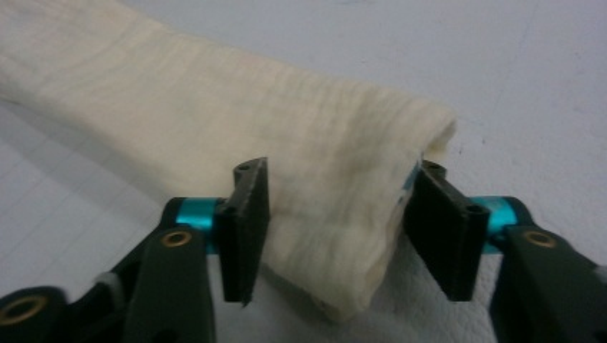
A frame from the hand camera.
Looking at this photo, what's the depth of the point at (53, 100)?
Looking through the camera, the point at (53, 100) is about 5.4 inches away.
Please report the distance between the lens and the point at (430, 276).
From where the picture was taken, the point at (430, 276) is about 3.8 inches away.
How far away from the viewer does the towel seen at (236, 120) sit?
Along the camera's viewing axis, the towel seen at (236, 120) is 4.3 inches out.
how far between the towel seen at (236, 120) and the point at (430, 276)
A string stretched from the towel seen at (236, 120) to the point at (430, 276) would measure 3.2 inches.
